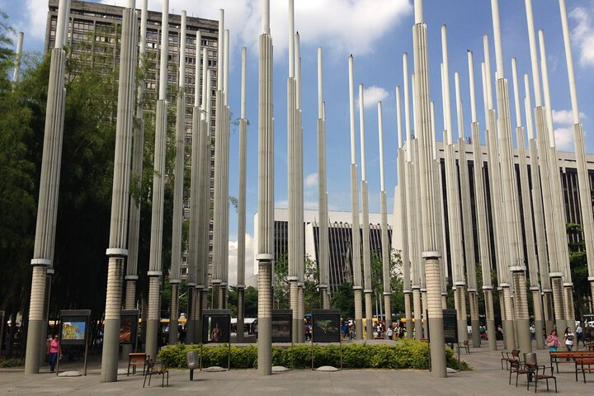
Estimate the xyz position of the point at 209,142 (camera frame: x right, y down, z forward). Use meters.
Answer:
(-6.20, -3.96, 38.56)

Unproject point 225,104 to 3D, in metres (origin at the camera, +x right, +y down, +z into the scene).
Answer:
(-4.94, -6.48, 37.47)

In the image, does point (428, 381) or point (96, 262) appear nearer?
point (428, 381)

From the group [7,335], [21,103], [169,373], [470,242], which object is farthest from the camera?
[470,242]

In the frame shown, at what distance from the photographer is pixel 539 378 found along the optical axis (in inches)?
572

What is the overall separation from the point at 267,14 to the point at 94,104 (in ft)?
37.4

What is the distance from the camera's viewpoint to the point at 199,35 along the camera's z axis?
38.6 metres

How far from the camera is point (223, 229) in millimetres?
37406

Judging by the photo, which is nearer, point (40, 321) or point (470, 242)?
point (40, 321)

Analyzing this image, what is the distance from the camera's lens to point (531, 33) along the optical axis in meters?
31.3

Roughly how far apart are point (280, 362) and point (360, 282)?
21.4 metres

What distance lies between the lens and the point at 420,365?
2081 centimetres

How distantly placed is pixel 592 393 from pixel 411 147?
1225 inches

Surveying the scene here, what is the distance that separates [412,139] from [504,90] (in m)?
15.4

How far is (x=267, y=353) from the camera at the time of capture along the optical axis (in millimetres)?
19438

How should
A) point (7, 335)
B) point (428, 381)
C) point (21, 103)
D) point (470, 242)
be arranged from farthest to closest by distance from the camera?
point (470, 242)
point (7, 335)
point (21, 103)
point (428, 381)

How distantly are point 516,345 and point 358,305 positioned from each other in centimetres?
1211

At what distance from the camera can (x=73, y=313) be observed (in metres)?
20.1

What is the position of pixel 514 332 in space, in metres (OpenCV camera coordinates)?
(13.12, 8.14, 32.69)

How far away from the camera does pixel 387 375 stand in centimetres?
1880

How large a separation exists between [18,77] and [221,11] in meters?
13.4

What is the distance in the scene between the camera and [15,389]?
55.0ft

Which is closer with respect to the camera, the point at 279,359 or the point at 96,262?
the point at 279,359
